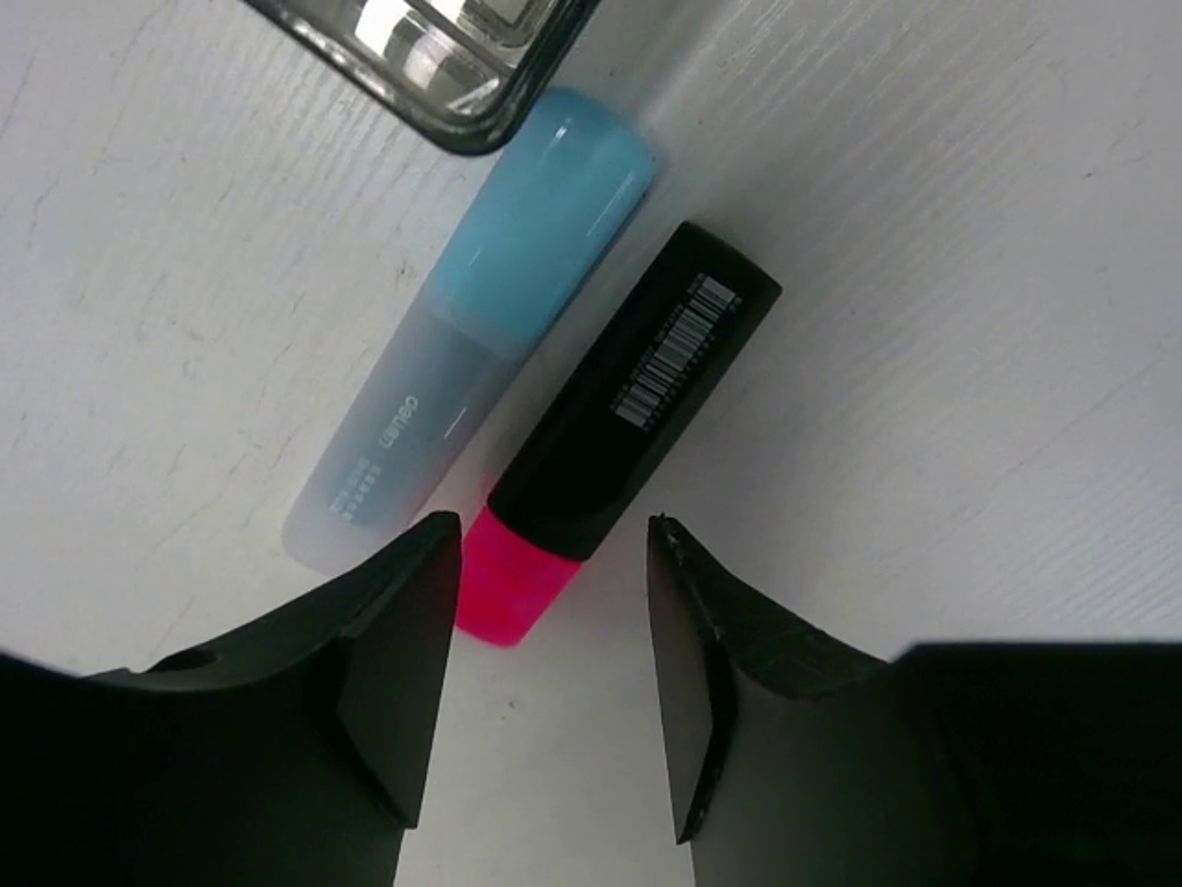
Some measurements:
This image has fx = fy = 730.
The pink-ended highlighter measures 2.5 cm across.
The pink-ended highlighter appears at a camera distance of 14.1 cm.
